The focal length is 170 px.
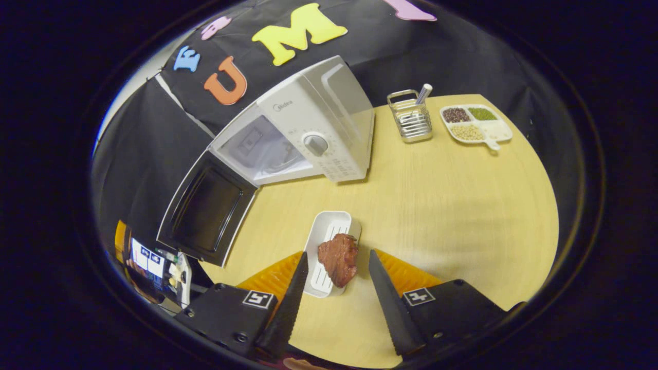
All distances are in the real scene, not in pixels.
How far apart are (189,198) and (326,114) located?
1.521 feet

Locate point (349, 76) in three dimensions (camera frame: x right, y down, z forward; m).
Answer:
(0.051, -0.334, 0.339)

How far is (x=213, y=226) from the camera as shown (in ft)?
1.367

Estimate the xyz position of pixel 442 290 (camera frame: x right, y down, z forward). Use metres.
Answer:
(0.060, 0.062, 0.056)

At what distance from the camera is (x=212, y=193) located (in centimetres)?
42.7

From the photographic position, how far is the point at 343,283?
6.24 inches

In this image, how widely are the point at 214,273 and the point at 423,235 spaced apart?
0.689 m

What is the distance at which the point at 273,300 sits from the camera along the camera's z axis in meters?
0.061

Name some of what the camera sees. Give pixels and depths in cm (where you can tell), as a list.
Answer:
- meat (337, 257)
- wooden table (437, 205): 22.3 cm
- microwave door (205, 210): 40.4 cm
- white tray (329, 231): 29.6 cm

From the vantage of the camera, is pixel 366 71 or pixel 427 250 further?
pixel 366 71

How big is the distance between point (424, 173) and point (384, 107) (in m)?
0.353

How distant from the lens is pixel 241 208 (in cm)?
50.1

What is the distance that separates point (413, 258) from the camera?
0.651 ft

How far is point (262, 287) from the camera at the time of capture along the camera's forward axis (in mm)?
79

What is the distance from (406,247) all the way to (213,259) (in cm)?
54.8

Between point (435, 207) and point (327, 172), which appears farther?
point (327, 172)

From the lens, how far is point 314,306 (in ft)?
0.724

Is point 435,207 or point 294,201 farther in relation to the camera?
point 294,201
